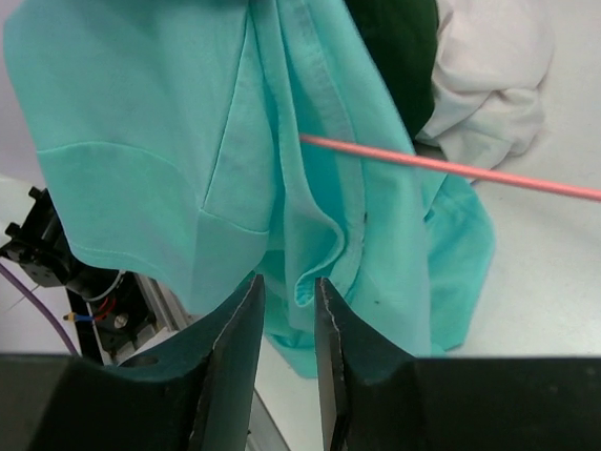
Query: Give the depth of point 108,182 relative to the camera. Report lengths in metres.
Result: 0.242 m.
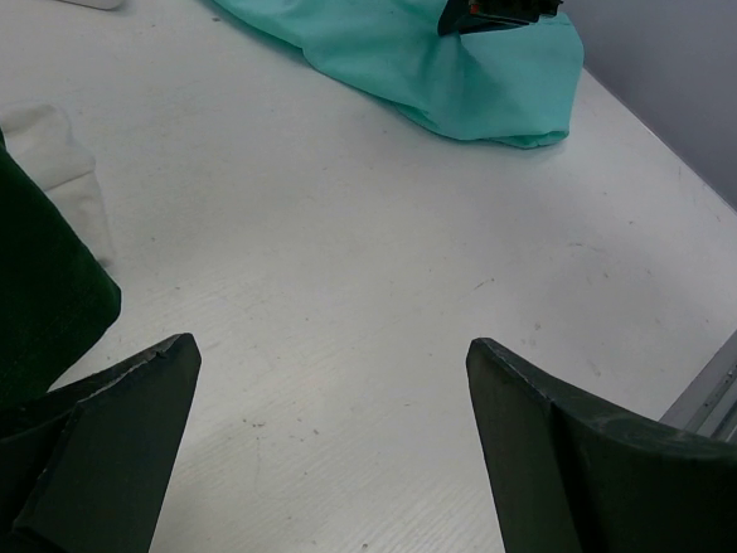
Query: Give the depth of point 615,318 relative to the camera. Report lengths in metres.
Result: 0.409 m.
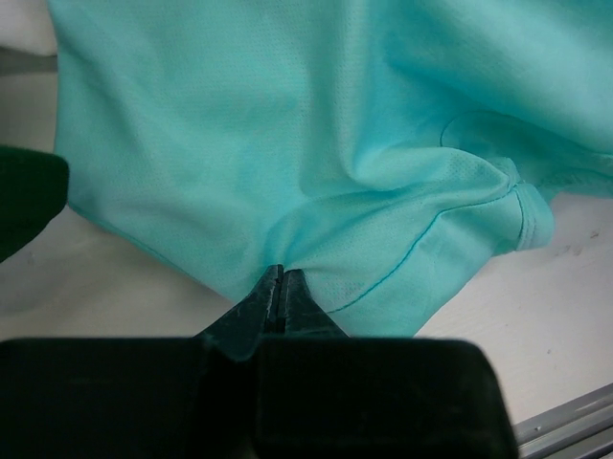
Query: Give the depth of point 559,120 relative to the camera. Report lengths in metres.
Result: 0.174 m.
